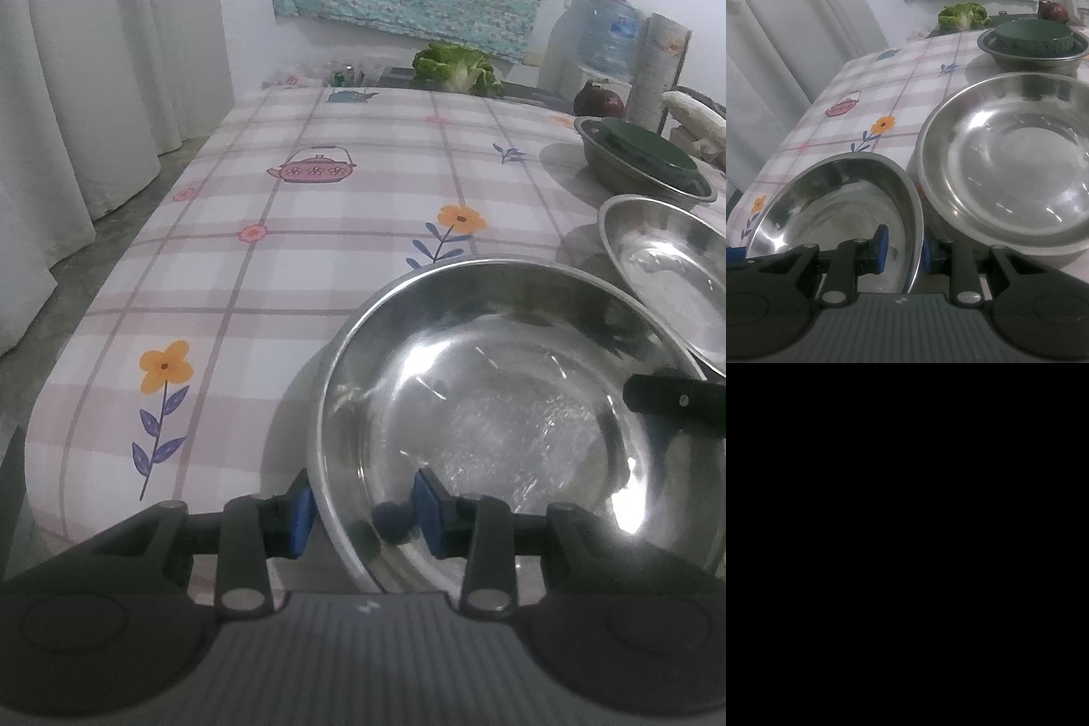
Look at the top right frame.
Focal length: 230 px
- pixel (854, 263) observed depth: 8 centimetres
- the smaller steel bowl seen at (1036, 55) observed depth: 21 centimetres
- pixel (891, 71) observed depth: 42 centimetres
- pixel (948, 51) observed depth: 39 centimetres
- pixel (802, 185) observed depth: 21 centimetres
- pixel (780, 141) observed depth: 117 centimetres
